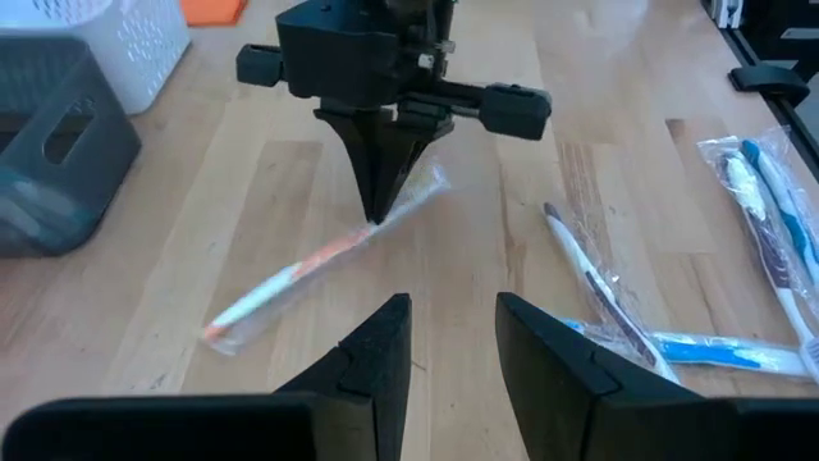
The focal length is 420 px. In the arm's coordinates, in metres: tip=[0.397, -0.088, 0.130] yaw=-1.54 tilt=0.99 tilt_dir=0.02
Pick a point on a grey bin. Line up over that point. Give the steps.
Grey bin: pixel (69, 140)
Where the gripper would land: (430, 423)
Gap right in the image ≈ -0.239 m
Gap up in the image ≈ 0.163 m
Image right, in the arm's axes = (cos(yaw), sin(yaw)) = (cos(-1.54), sin(-1.54)) = (0.031, -1.000)
Image up, in the arm's axes = (-sin(yaw), cos(yaw)) = (1.000, 0.031)
Move = gap right · image right + gap up · image up = -0.239 · (0.031, -1.000) + 0.163 · (1.000, 0.031) = (0.156, 0.244) m
Target = tip + move = (0.397, -0.088) + (0.156, 0.244) = (0.553, 0.156) m
Length of the move = √(0.156² + 0.244²) = 0.290 m
Lined up already (within 0.02 m)? 0.290 ≥ 0.02, so no
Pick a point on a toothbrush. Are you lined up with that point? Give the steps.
Toothbrush: pixel (740, 177)
Where the gripper would land: (430, 423)
Gap right in the image ≈ 0.226 m
Gap up in the image ≈ 0.160 m
Image right, in the arm's axes = (cos(yaw), sin(yaw)) = (cos(-1.54), sin(-1.54)) = (0.031, -1.000)
Image up, in the arm's axes = (-sin(yaw), cos(yaw)) = (1.000, 0.031)
Move = gap right · image right + gap up · image up = 0.226 · (0.031, -1.000) + 0.160 · (1.000, 0.031) = (0.167, -0.221) m
Target = tip + move = (0.397, -0.088) + (0.167, -0.221) = (0.564, -0.309) m
Length of the move = √(0.167² + (-0.221)²) = 0.277 m
Lined up (within 0.02 m)? 0.277 ≥ 0.02, so no
